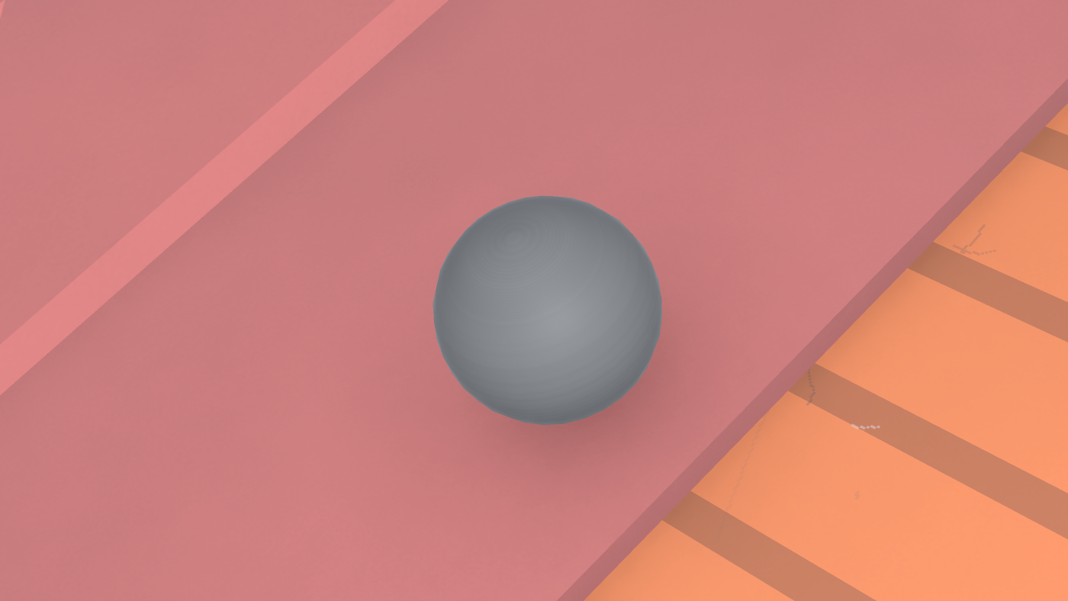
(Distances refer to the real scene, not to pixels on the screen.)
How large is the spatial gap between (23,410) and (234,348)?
0.164 ft

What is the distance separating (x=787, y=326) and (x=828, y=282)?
0.042 ft

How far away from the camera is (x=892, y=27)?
43.8 centimetres

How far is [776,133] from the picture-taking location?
428 mm

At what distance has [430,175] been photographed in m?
0.451

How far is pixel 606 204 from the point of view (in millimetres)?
430

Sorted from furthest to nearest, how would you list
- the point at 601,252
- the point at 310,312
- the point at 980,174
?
1. the point at 310,312
2. the point at 980,174
3. the point at 601,252

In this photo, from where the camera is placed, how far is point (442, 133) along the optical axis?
0.459 meters

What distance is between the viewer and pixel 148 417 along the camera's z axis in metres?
0.430

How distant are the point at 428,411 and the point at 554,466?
0.033m

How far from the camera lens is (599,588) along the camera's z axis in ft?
1.238

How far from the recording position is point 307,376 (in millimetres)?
424

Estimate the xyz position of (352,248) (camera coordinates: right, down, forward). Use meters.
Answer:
(-0.040, -0.012, 0.444)

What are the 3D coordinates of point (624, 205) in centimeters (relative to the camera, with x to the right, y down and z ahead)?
(1.9, -2.0, 42.8)

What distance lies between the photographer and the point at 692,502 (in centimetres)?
38.3

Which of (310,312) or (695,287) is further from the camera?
(310,312)

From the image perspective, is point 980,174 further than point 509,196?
No

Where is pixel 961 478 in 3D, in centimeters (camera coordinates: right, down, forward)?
(7.8, 3.3, 36.9)

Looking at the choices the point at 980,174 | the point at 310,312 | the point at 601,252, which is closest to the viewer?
the point at 601,252

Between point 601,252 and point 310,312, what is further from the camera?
point 310,312

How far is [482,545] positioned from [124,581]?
0.076m

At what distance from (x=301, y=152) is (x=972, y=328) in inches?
6.50

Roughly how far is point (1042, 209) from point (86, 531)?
205mm
